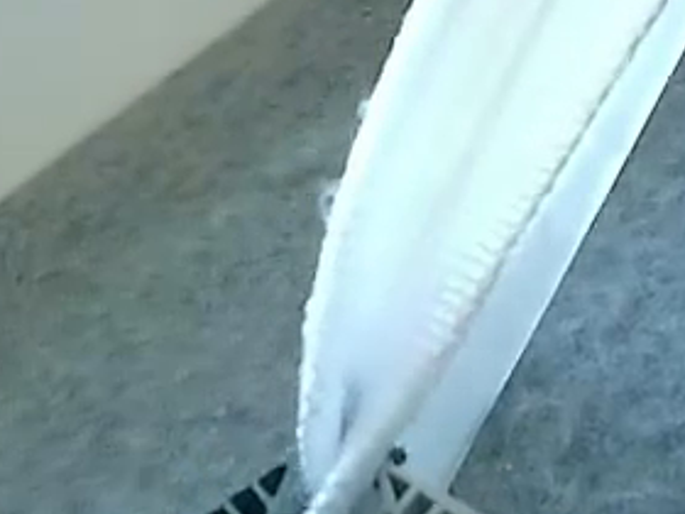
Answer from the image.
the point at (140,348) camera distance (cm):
38.5
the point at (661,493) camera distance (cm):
26.5
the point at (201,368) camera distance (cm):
36.4
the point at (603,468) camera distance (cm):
27.7
